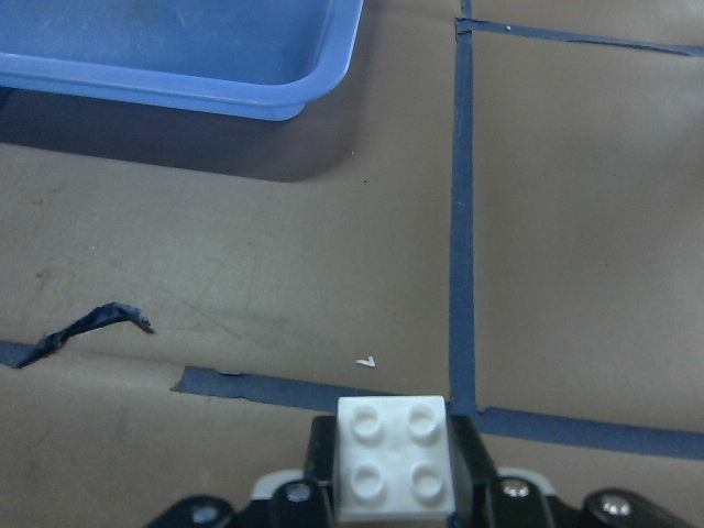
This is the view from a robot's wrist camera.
Which one's further back, pixel (221, 508) or pixel (497, 431)? pixel (497, 431)
How far does pixel (261, 462) lie from the point of view of this shot in cm? Leave out the unit. 17.5
Figure out whether pixel (81, 135) or pixel (62, 400) is nearer the camera. pixel (62, 400)
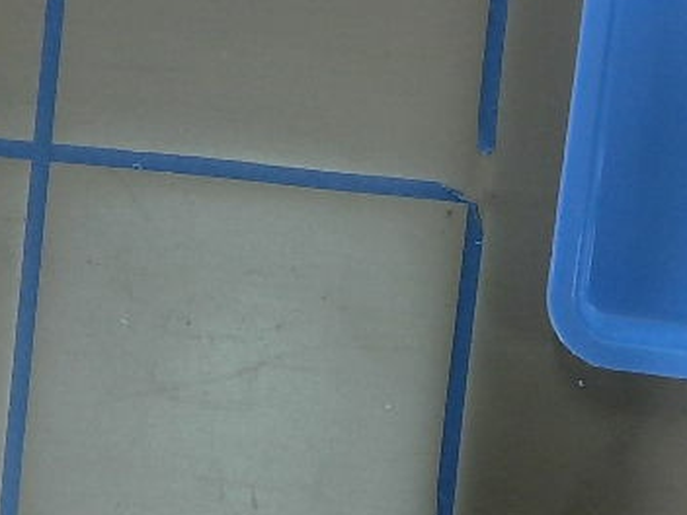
How far does pixel (77, 199) lie from the point of view of this shot in cm? Leave out the unit. 51.2
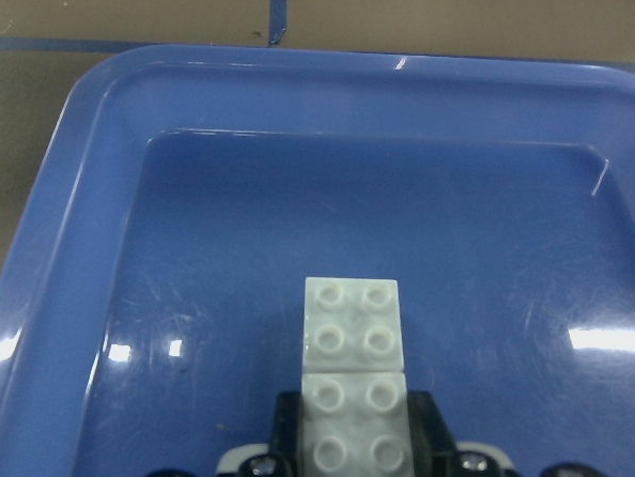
How far does pixel (505, 320) lie from the point of view of this shot in cm? Leave out the unit. 18.7
